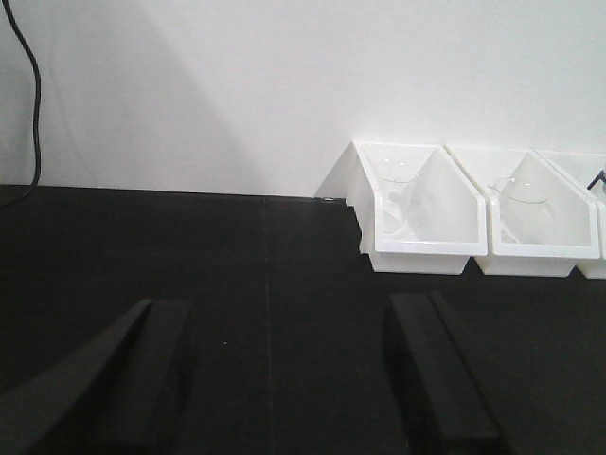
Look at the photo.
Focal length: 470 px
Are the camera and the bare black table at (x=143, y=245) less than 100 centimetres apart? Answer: yes
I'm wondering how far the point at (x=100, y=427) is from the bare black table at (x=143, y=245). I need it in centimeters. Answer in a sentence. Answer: The distance from the bare black table at (x=143, y=245) to the point at (x=100, y=427) is 61.4 centimetres.
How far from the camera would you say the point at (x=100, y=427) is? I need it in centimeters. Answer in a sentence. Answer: The camera depth at the point at (x=100, y=427) is 7.4 centimetres.
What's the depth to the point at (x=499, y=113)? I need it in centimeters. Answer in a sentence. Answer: The point at (x=499, y=113) lies at roughly 76.3 centimetres from the camera.
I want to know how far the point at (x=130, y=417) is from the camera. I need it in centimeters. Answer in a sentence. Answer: In camera coordinates, the point at (x=130, y=417) has a depth of 7.5 centimetres.
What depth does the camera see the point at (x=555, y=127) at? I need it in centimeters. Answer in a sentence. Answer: Along the camera's viewing axis, the point at (x=555, y=127) is 78.5 centimetres out.
